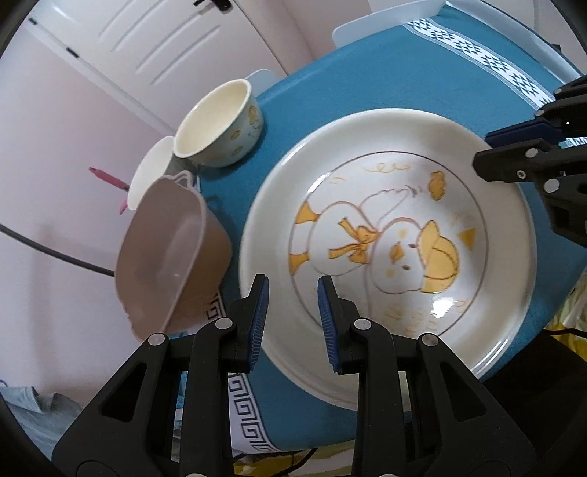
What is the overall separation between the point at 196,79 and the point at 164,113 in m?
0.263

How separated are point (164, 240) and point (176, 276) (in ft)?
0.129

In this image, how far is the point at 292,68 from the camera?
1.009 metres

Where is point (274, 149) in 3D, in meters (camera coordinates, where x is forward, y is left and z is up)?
(0.198, 0.019, 0.076)

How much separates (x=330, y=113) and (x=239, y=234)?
0.443 feet

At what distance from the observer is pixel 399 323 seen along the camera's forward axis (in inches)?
4.12

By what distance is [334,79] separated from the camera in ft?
0.661

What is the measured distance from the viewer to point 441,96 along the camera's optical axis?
0.459 ft

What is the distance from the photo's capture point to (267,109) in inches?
9.04

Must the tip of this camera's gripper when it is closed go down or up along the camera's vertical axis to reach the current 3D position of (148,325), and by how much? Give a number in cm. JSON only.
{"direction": "down", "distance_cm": 5.0}

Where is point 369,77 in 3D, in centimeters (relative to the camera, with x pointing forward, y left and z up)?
(18.2, -7.6, 15.9)

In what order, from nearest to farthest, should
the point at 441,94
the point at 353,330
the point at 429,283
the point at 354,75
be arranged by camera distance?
the point at 353,330, the point at 429,283, the point at 441,94, the point at 354,75

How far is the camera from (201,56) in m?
0.792

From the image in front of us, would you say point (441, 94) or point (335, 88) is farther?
point (335, 88)

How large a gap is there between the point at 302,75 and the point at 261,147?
0.396ft

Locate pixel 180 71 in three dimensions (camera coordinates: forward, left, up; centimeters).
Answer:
(81.4, 58.2, 82.0)

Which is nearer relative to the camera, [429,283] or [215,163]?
[429,283]

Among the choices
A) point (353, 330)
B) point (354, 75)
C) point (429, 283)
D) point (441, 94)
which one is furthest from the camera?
point (354, 75)

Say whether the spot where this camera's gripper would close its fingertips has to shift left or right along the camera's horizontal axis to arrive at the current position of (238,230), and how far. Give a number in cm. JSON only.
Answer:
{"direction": "left", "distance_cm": 4.7}

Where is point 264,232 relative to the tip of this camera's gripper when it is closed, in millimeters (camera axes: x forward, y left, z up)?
(12, 19, 35)

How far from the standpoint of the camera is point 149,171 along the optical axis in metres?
0.249

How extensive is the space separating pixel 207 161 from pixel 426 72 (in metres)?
0.237

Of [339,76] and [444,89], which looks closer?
[444,89]

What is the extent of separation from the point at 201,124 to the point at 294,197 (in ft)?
0.526

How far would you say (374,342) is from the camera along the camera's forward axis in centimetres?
6.4

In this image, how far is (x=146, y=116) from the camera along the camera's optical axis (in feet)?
3.041

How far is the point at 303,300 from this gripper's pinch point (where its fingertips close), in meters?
0.010
